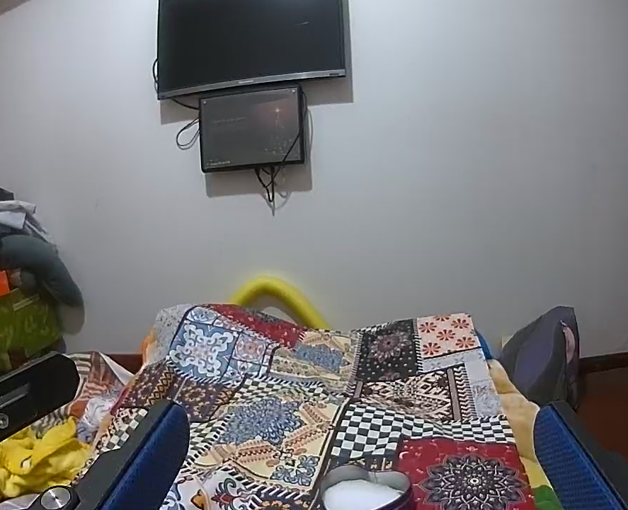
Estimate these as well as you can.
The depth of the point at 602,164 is 1496 millimetres.
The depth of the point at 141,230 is 1733 millimetres.
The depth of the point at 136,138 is 1663 millimetres.
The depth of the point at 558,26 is 1408 millimetres.
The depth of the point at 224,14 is 1472 millimetres.
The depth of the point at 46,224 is 1764 millimetres.
